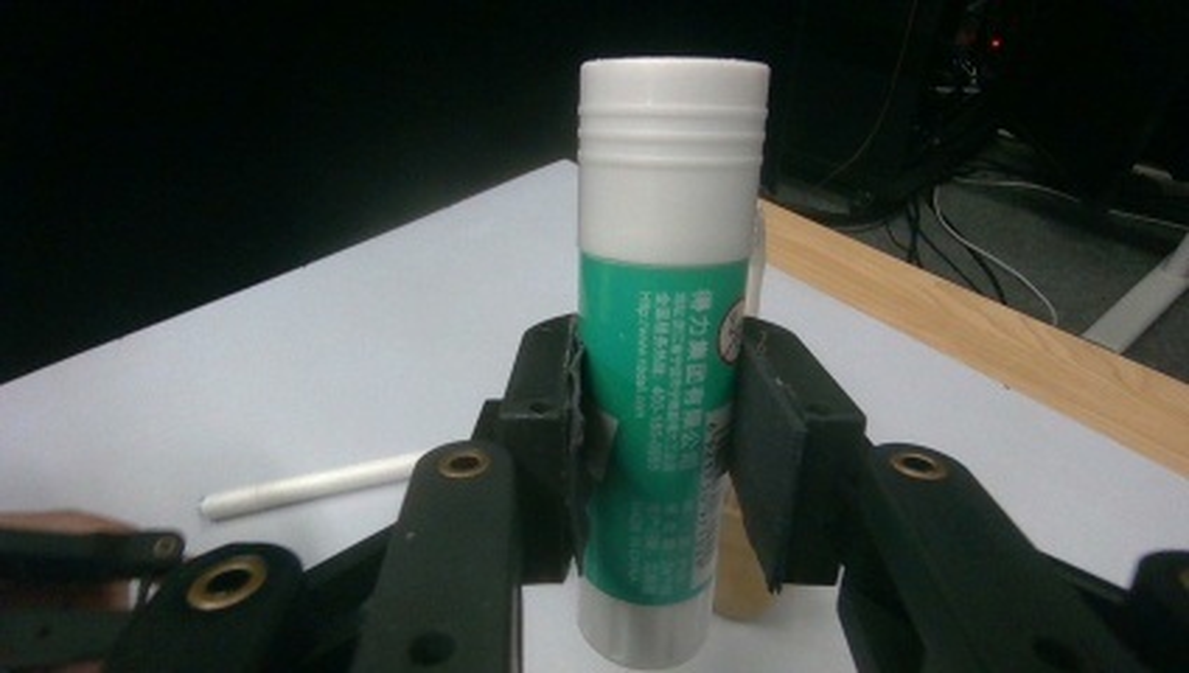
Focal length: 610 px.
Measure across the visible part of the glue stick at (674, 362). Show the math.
Actual span: about 2.2 cm
Edges: (588, 359), (734, 365)
Span in the image = sqrt((734 - 588)^2 + (365 - 359)^2) = 146 px
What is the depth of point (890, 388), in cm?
33.2
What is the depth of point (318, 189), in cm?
79.3
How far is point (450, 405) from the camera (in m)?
0.343
